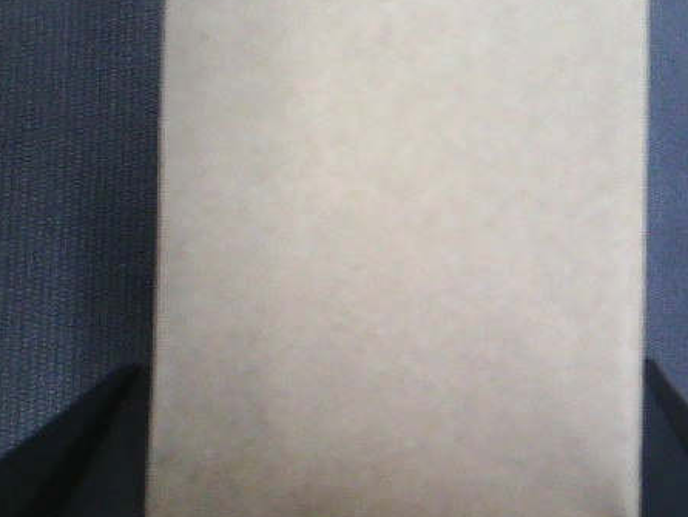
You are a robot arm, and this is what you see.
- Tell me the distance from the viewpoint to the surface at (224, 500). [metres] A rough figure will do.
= 0.08
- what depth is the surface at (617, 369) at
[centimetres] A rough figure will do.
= 8
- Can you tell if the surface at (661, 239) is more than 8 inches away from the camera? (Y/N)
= Y
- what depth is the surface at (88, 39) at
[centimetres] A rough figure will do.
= 21
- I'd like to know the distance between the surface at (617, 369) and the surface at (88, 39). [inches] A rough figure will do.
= 7
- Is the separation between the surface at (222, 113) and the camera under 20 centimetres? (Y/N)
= Y
